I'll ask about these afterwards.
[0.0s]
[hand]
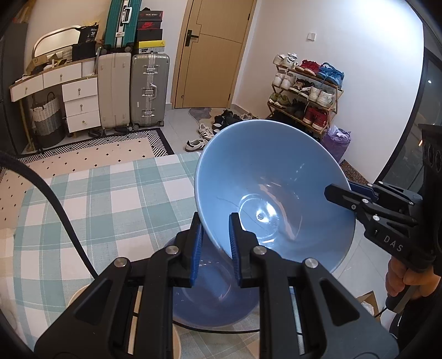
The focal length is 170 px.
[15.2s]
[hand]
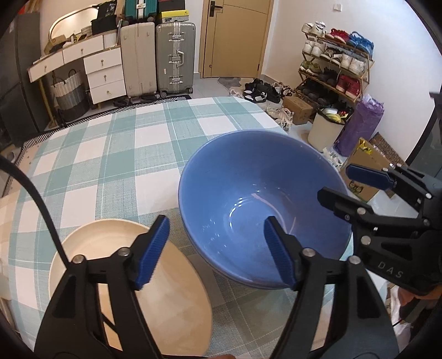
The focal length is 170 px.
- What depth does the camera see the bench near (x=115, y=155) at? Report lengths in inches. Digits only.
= 10.6
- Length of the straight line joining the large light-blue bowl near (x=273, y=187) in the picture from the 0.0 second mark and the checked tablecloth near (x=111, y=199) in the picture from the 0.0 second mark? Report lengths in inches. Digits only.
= 16.2
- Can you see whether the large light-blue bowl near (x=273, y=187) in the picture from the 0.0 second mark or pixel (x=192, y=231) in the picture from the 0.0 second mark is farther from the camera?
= large light-blue bowl near (x=273, y=187) in the picture from the 0.0 second mark
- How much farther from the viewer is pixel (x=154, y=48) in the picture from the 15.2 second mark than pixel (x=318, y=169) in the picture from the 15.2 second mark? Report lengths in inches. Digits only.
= 34.5
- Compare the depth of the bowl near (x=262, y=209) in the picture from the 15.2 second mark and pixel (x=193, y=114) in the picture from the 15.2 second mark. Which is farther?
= pixel (x=193, y=114) in the picture from the 15.2 second mark
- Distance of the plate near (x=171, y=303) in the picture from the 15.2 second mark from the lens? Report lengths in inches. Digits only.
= 4.9
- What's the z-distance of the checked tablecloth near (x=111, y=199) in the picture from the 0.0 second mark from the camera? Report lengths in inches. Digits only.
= 15.5
